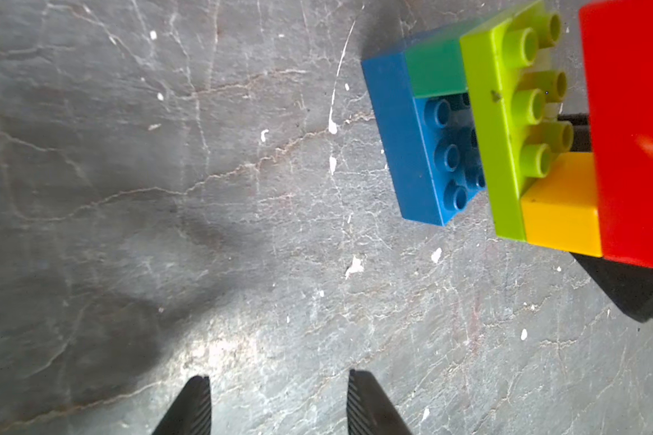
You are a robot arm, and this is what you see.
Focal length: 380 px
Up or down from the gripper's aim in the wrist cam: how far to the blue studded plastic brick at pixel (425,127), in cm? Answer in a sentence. In the tool frame, the up-or-down offset from the tool line to the blue studded plastic brick at pixel (425,127) is 5cm up.
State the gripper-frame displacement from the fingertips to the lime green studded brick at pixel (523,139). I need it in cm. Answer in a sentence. Relative to the gripper's fingertips, the lime green studded brick at pixel (523,139) is positioned 7cm to the right, 5cm up and 4cm forward.
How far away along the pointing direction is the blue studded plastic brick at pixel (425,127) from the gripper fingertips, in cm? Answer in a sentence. The fingertips would draw even with the blue studded plastic brick at pixel (425,127) after a forward move of 6cm.
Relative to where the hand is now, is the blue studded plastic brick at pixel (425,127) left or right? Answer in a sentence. The blue studded plastic brick at pixel (425,127) is positioned to the gripper's right.
